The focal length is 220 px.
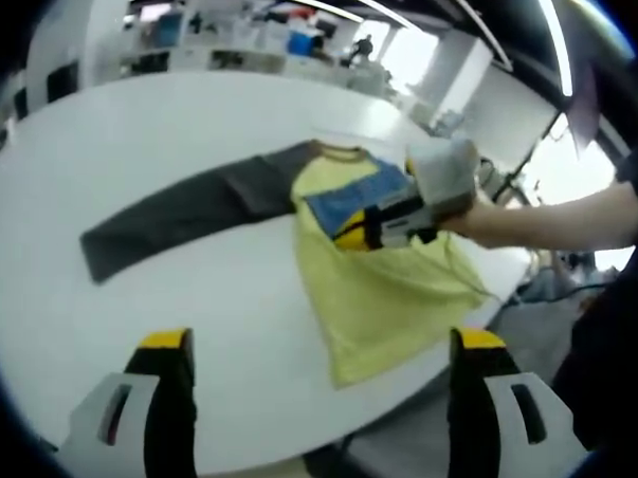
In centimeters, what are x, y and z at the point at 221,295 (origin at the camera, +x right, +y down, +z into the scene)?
(-10.2, 5.9, 21.5)

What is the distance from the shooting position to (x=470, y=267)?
38.2 centimetres

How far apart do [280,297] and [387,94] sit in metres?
2.851

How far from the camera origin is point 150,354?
6.6 cm

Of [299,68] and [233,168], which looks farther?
[299,68]

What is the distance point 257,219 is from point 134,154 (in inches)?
11.11

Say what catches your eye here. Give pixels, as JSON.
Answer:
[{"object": "round white table", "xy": [131, 159]}]

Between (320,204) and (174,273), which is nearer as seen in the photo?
(174,273)

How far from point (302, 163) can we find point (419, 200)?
0.776 ft

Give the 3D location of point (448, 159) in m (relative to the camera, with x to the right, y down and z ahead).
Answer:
(0.122, -0.075, 0.178)

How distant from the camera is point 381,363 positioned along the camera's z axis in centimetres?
22.1

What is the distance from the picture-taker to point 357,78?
211.8 centimetres

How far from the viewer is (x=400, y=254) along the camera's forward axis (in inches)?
13.24

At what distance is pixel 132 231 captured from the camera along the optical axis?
211 millimetres

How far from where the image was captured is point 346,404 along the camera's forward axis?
7.16 inches

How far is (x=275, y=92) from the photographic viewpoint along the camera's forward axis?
25.62 inches

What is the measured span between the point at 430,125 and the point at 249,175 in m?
4.109

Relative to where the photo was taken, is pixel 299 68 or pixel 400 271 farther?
pixel 299 68
